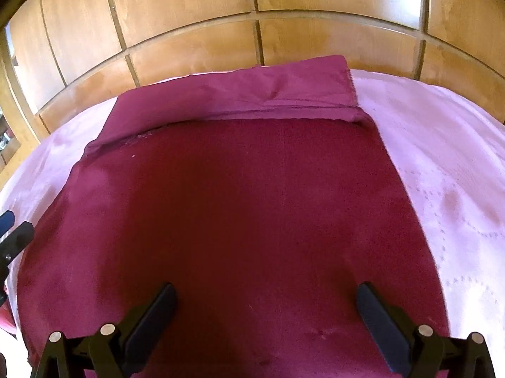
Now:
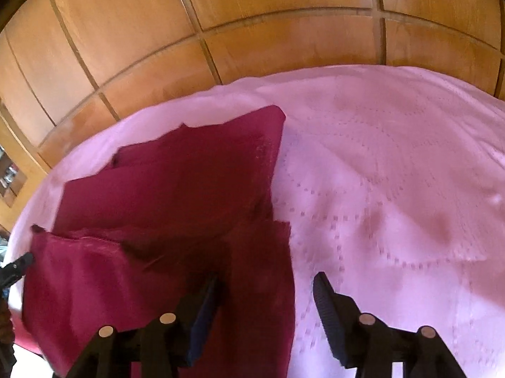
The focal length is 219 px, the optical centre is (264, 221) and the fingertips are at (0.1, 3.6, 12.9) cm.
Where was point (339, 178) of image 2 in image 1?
[419, 162]
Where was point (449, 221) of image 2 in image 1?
[494, 209]
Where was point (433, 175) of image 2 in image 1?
[476, 176]
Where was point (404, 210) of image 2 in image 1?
[469, 195]
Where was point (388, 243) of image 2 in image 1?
[466, 215]
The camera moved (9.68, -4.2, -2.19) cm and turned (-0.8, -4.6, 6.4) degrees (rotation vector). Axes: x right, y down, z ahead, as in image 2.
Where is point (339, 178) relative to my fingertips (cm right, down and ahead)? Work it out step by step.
Match in image 1: (419, 162)
Lens distortion: too large to triangulate
Depth ~ 18.4 cm
Right of the camera ~ 6.7 cm
Down from the camera ~ -3.8 cm
Offset = (right, down, depth) - fingertips = (6.7, -3.8, 18.4) - (0.1, 3.6, 12.9) = (6.6, -7.4, 5.5) cm
Between the fingers? no
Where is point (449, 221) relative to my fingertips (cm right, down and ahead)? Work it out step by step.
Match in image 1: (494, 209)
Lens distortion: too large to triangulate
Depth ~ 13.6 cm
Right of the camera ~ 15.7 cm
Down from the camera ~ 0.0 cm
Offset = (right, down, depth) - fingertips = (15.7, 0.0, 13.6) - (0.1, 3.6, 12.9) = (15.6, -3.6, 0.7) cm
Between the fingers? no
